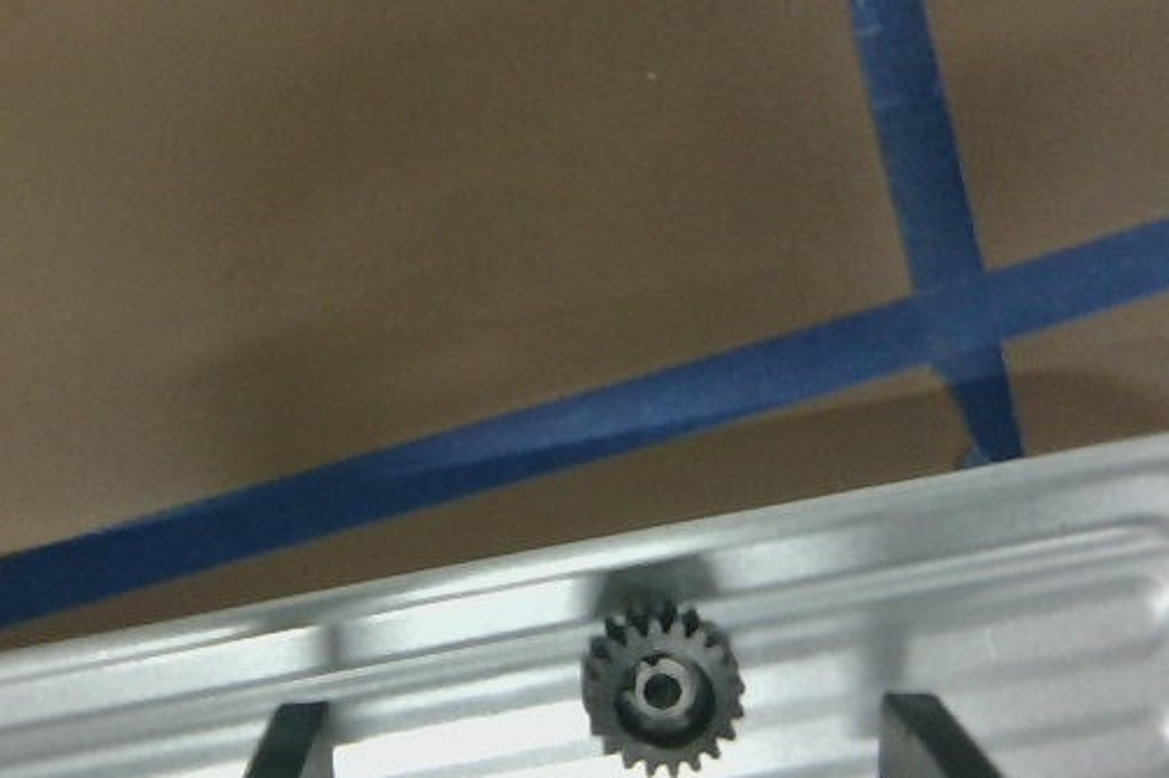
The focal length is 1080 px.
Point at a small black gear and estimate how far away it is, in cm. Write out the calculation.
Location: (664, 688)
Opposite edges: (641, 611), (682, 762)
Size in the image = sqrt((682 - 641)^2 + (762 - 611)^2) = 156 px
Physical size: about 2.0 cm
Distance = focal length * physical size / size in the image = 1080 * 2.0 / 156 = 13.8 cm
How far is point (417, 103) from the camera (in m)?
0.15
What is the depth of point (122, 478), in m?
0.15
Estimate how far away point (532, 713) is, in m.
0.16
